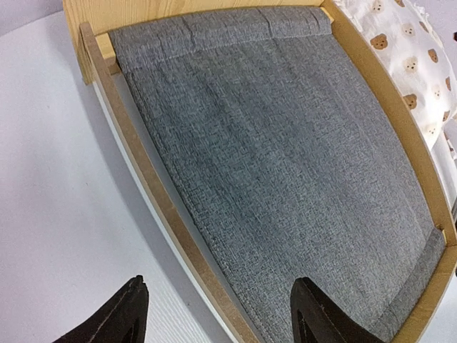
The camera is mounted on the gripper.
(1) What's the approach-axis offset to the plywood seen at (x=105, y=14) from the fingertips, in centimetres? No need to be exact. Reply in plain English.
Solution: Along the gripper's pointing direction, the plywood seen at (x=105, y=14) lies ahead of the fingertips by 16cm.
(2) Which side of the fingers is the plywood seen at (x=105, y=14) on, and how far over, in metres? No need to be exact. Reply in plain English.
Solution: Lining my fingers up with the plywood seen at (x=105, y=14) takes a sideways move of 0.11m to the left.
